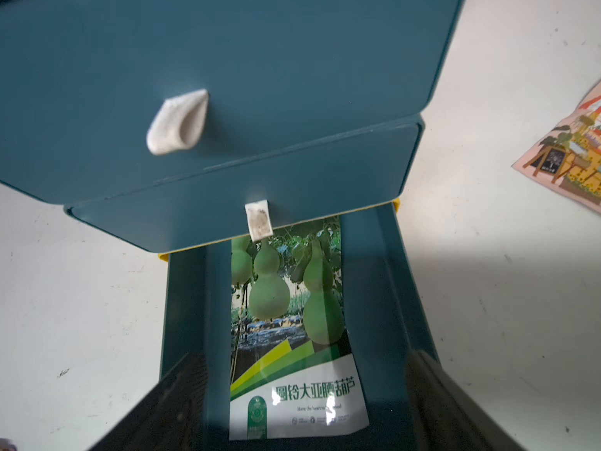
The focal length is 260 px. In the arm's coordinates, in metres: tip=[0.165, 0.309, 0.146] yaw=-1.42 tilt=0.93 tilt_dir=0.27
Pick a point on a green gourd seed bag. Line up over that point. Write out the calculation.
Green gourd seed bag: at (292, 328)
Where the gripper would land: (329, 360)
Error right in the picture ≈ -0.032 m
Error up in the picture ≈ 0.024 m
Picture right, in the arm's axes = (cos(yaw), sin(yaw)) = (cos(-1.42), sin(-1.42)) = (0.150, -0.989)
Picture up, in the arm's axes = (-sin(yaw), cos(yaw)) = (0.989, 0.150)
Move = error right * picture right + error up * picture up = -0.032 * (0.150, -0.989) + 0.024 * (0.989, 0.150) = (0.019, 0.035) m
Target = tip + move = (0.165, 0.309) + (0.019, 0.035) = (0.184, 0.344) m
Distance to move = sqrt(0.019^2 + 0.035^2) = 0.040 m
Lined up before the move (within 0.02 m)? 0.040 >= 0.02, so no
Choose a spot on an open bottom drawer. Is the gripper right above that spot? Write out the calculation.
Open bottom drawer: at (384, 307)
Where the gripper would land: (329, 360)
Error right in the picture ≈ 0.049 m
Error up in the picture ≈ 0.039 m
Picture right, in the arm's axes = (cos(yaw), sin(yaw)) = (cos(-1.42), sin(-1.42)) = (0.150, -0.989)
Picture up, in the arm's axes = (-sin(yaw), cos(yaw)) = (0.989, 0.150)
Move = error right * picture right + error up * picture up = 0.049 * (0.150, -0.989) + 0.039 * (0.989, 0.150) = (0.046, -0.043) m
Target = tip + move = (0.165, 0.309) + (0.046, -0.043) = (0.211, 0.266) m
Distance to move = sqrt(0.046^2 + (-0.043)^2) = 0.063 m
Lined up (within 0.02 m)? 0.063 >= 0.02, so no
